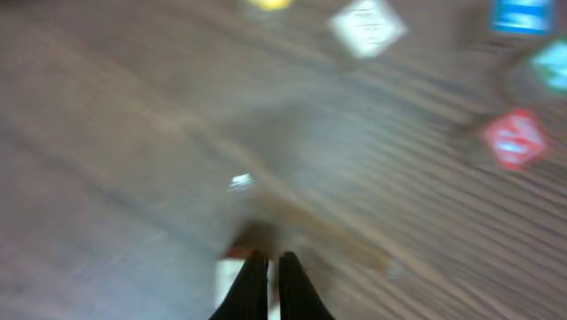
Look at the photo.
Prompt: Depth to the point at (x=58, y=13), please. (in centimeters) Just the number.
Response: 19.9

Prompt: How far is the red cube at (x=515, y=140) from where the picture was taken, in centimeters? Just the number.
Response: 19.2

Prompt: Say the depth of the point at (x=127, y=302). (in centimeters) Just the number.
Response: 20.7

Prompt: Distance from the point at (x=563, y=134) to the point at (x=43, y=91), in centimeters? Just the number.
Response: 37.0

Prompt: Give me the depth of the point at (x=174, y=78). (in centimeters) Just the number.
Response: 20.2

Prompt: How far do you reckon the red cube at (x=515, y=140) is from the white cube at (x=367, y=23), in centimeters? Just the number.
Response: 12.5

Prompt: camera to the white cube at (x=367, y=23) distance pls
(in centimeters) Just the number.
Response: 20.2

